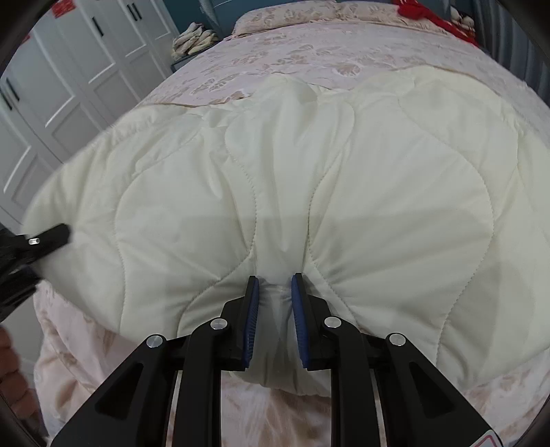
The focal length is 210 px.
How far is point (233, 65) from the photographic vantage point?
448 mm

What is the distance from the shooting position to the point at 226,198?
5.41 inches

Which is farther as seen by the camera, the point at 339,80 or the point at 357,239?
the point at 339,80

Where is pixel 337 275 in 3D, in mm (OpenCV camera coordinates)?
(33, 24, 110)

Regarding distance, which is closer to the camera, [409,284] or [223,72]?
[409,284]

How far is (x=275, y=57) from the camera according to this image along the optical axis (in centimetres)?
40.4

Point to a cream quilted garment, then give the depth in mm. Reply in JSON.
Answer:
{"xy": [275, 172], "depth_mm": 140}

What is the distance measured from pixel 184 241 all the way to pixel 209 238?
19 millimetres

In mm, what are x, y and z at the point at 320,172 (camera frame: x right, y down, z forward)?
(29, -38, 133)

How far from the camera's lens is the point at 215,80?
40.6 cm

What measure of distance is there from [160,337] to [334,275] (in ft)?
0.294

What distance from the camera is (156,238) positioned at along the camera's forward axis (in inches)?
5.33

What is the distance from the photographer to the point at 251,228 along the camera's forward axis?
0.420 ft

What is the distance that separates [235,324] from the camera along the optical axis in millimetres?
73

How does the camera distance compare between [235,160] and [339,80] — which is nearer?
[235,160]

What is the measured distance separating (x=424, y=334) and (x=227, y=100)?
391 mm

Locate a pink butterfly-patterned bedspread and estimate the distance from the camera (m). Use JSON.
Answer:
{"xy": [292, 52], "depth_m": 0.406}

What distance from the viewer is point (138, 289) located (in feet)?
0.413

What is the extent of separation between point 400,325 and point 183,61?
2055mm
